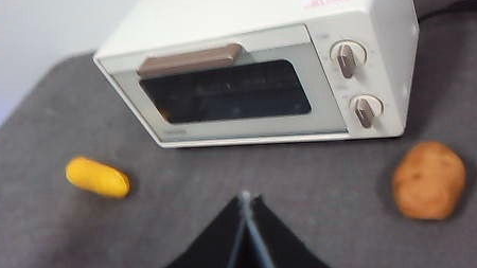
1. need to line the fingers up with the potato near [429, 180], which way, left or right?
right
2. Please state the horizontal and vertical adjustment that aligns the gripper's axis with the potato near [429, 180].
17.5 cm to the right and 15.6 cm down
